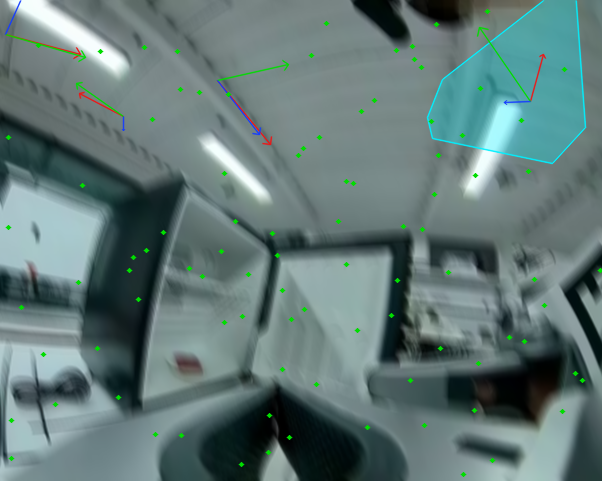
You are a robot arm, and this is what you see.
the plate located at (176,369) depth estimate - 15.8 in
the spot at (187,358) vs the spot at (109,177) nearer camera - The spot at (187,358)
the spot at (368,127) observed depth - 77.2 in
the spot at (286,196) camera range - 134.8 in
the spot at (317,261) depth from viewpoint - 22.5 in
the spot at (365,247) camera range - 19.3 in
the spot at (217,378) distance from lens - 17.5 in
